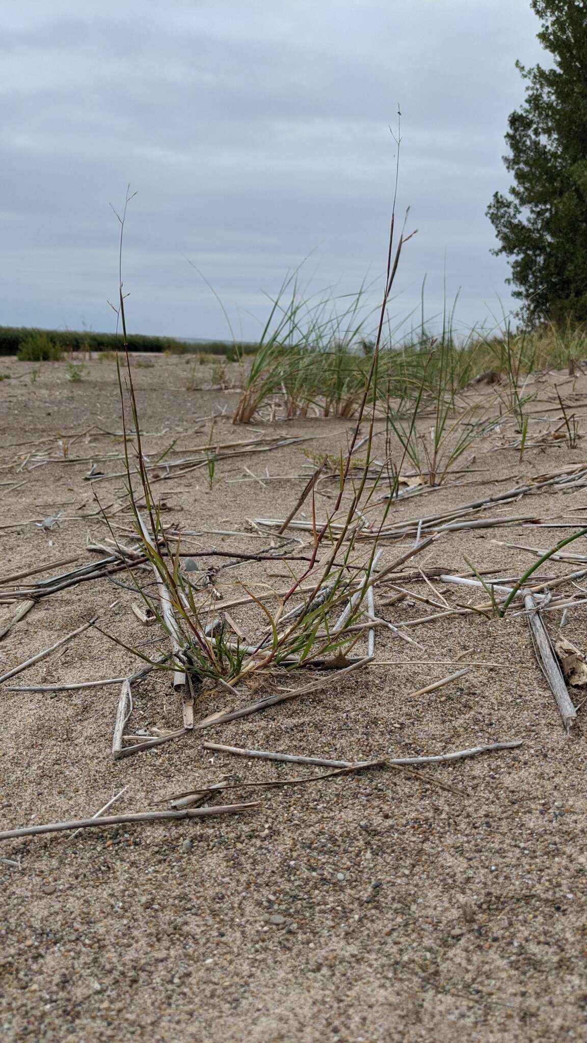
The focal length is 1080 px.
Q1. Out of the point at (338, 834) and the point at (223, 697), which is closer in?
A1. Looks like the point at (338, 834).

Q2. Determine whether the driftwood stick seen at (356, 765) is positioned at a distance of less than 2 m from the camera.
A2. yes

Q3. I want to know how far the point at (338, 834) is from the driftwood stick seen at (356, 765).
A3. 0.057 m or so.

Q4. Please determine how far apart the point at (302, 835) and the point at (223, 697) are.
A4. It comes to 0.151 m.

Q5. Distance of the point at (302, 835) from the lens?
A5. Roughly 0.673 m.

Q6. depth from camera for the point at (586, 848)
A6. 0.642 m or so.

